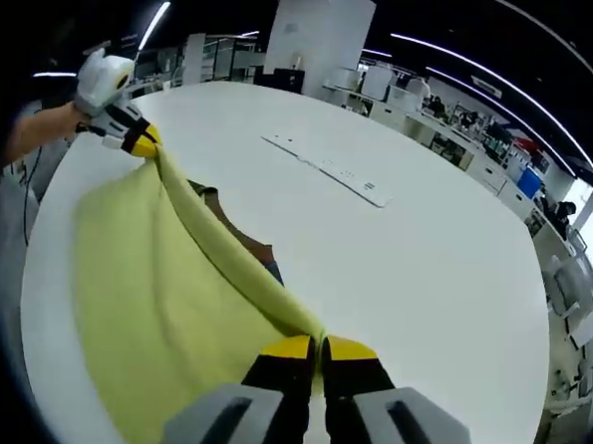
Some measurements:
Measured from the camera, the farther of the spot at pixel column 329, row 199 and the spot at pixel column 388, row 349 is the spot at pixel column 329, row 199.
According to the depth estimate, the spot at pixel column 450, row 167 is 0.57 m from the camera.
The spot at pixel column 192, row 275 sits 0.14 m from the camera.
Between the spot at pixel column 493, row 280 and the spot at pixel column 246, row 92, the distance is 1.21 m.
